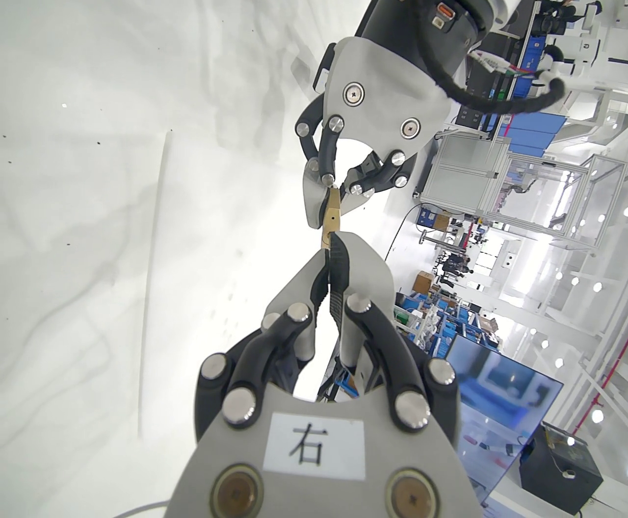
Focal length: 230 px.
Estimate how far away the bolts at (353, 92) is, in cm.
11.5
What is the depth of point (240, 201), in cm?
21.1
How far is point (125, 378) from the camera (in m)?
0.184
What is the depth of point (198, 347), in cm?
23.3
